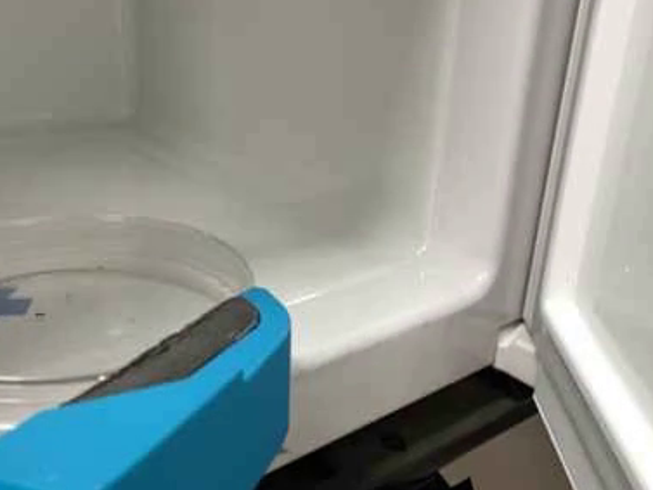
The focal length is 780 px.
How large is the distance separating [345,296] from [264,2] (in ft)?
0.560

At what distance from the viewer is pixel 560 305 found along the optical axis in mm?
272

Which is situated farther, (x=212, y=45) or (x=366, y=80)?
(x=212, y=45)

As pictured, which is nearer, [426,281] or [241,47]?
[426,281]

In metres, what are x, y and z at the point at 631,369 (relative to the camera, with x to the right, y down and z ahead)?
(0.091, 0.037, 0.230)

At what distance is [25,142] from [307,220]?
16.0 centimetres

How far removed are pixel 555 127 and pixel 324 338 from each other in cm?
11.6

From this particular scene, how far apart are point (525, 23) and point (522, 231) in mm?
74

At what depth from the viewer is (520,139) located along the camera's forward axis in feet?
0.901

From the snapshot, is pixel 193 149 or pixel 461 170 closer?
pixel 461 170

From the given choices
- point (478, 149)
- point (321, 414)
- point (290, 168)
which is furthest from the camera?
point (290, 168)

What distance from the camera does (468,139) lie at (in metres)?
0.289

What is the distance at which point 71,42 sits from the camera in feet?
1.390

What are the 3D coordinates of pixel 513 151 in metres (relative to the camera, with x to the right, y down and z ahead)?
(0.067, -0.034, 0.276)

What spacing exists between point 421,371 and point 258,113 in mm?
171

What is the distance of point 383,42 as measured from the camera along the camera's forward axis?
1.032ft

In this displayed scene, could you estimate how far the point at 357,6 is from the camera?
0.322 metres

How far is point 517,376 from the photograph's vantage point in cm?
28.9

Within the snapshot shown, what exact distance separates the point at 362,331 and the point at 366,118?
0.117 m

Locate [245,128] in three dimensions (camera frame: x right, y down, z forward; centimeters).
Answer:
(-4.0, -5.7, 38.6)

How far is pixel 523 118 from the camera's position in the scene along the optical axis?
273 millimetres

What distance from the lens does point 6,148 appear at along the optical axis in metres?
0.385

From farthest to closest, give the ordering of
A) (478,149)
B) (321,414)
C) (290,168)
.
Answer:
1. (290,168)
2. (478,149)
3. (321,414)
